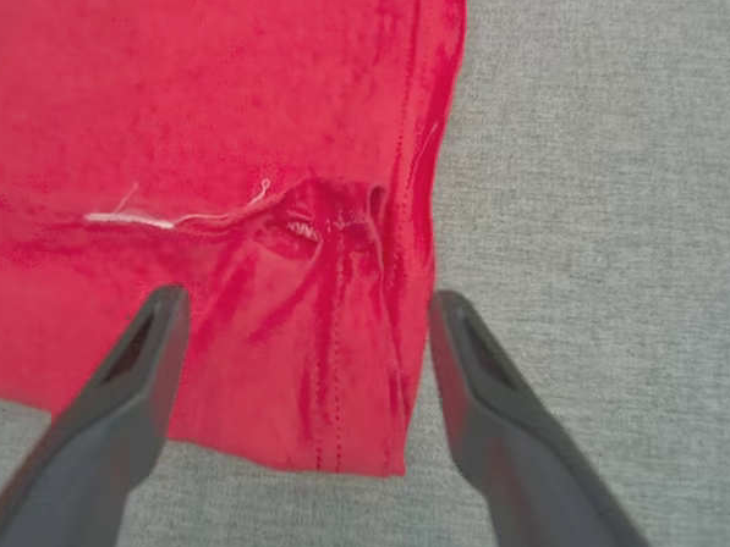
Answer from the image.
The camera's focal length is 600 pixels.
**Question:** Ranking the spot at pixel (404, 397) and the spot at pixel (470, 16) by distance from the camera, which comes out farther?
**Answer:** The spot at pixel (470, 16).

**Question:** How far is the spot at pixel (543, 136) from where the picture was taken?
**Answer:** About 18 cm.

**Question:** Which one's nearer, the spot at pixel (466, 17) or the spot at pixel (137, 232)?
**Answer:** The spot at pixel (137, 232).

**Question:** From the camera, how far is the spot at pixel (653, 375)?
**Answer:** About 16 cm.

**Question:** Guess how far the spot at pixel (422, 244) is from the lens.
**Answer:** About 16 cm.

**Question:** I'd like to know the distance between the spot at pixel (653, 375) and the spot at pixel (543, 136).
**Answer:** About 7 cm.

